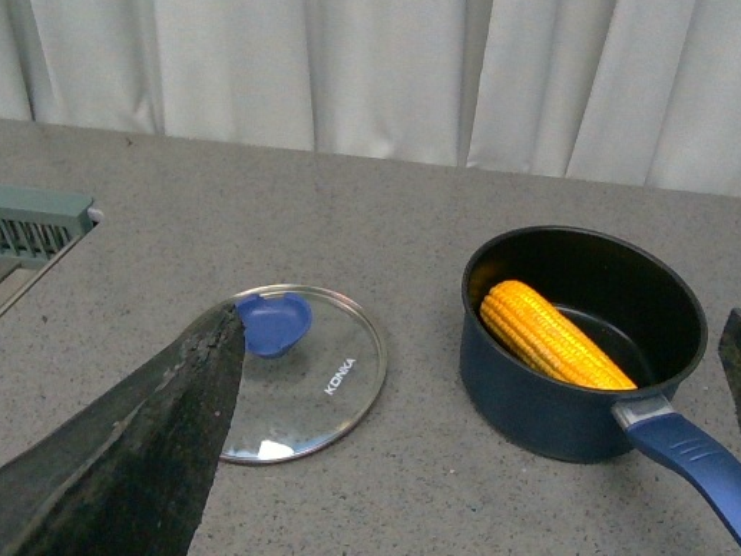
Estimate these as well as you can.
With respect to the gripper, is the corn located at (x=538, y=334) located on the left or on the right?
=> right
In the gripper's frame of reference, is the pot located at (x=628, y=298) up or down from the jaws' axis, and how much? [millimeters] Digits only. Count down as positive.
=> 224
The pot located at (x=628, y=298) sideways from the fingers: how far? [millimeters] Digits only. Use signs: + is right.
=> 158
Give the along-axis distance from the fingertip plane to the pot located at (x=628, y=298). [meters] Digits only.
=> 0.297
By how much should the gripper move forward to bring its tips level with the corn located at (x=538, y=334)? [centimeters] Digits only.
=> 23.6
